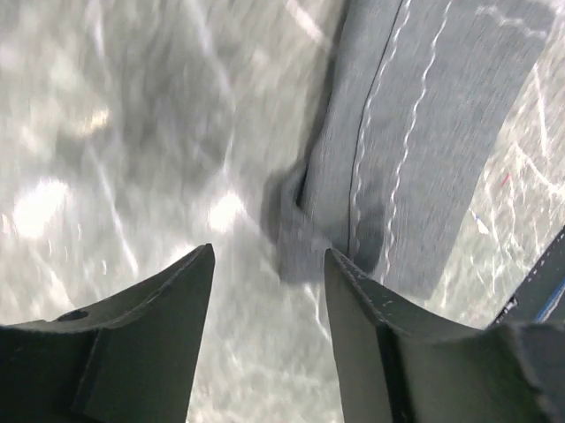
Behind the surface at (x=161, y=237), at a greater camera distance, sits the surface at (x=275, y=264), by 3.8 cm.
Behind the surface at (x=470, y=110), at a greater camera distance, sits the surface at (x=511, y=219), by 6.9 cm.
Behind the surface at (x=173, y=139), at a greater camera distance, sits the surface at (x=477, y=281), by 15.3 cm.
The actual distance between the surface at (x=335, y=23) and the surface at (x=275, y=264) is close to 17.2 cm.
